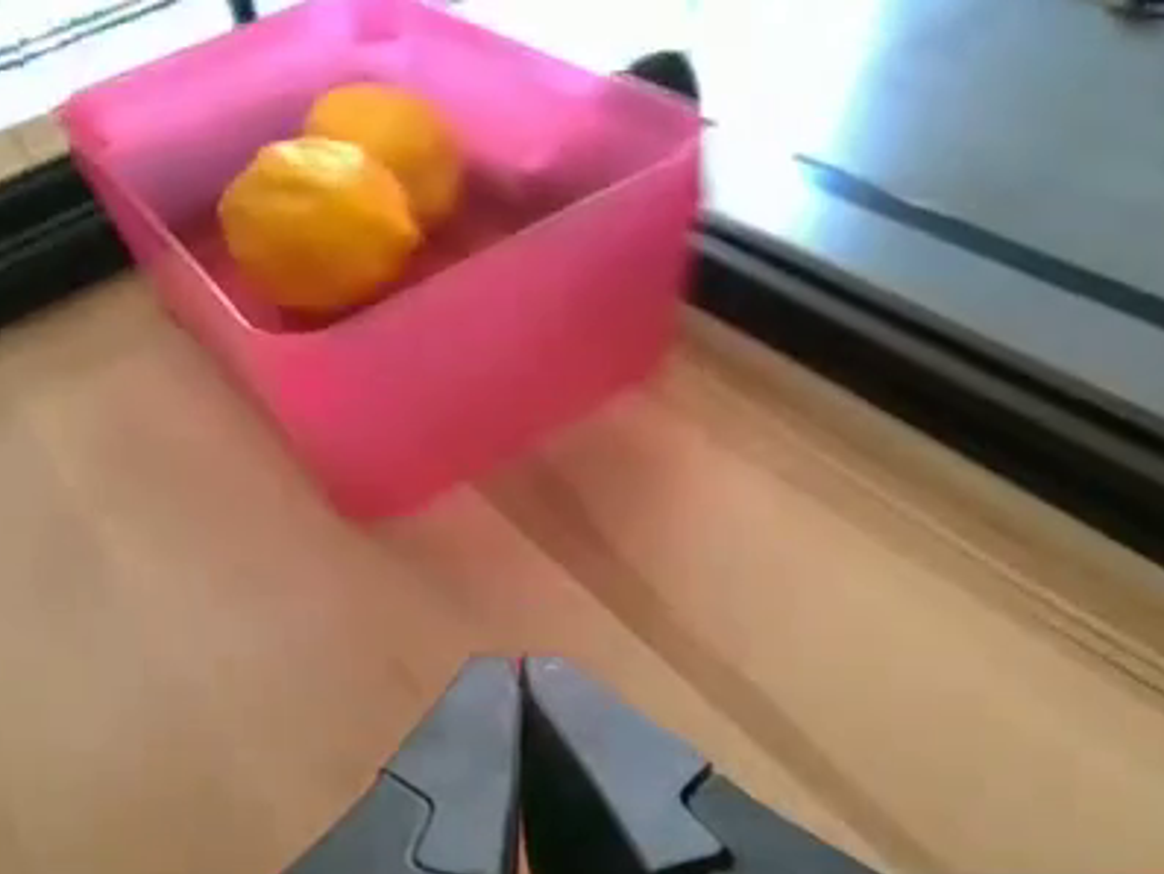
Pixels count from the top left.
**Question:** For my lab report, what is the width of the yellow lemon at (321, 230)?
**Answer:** 0.054 m.

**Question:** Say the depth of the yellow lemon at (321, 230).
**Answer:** 0.285 m.

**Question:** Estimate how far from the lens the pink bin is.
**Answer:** 0.222 m.

